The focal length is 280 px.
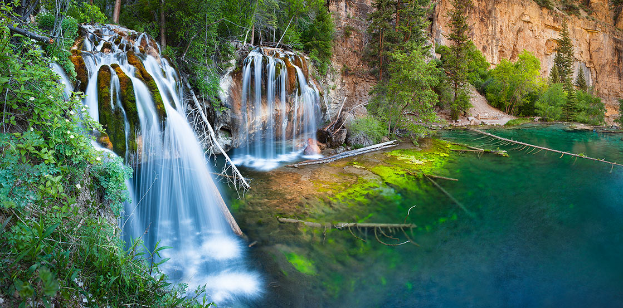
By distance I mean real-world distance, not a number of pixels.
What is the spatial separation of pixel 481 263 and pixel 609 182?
27.6ft

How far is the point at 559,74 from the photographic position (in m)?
37.9

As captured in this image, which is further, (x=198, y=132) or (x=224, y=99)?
(x=224, y=99)

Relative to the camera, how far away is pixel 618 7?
1662 inches

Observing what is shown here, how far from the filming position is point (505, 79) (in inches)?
1125

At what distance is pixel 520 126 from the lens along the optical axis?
23500mm

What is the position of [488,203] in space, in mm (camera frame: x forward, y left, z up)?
(7993, -5229, -1462)

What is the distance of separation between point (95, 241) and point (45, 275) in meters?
1.12

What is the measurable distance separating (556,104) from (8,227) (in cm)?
3639

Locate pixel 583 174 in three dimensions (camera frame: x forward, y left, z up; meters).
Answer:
(10.37, -10.54, -0.80)

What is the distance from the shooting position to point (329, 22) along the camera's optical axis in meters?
18.1

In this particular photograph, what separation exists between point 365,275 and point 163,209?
200 inches

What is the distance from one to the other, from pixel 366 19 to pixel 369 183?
18.3 m

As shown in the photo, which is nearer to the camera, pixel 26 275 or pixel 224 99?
pixel 26 275

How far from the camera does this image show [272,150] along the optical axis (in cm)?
1312

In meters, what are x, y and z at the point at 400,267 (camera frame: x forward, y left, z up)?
(5.30, -1.72, -2.18)

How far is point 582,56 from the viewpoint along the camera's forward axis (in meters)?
41.5

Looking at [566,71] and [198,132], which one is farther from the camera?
[566,71]

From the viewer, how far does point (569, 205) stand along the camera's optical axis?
781cm

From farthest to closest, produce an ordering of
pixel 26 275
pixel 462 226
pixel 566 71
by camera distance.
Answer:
pixel 566 71
pixel 462 226
pixel 26 275

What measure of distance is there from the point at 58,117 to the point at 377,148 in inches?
479

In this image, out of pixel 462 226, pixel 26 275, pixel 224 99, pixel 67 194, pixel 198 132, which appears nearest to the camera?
pixel 26 275

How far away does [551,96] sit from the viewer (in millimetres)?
26873
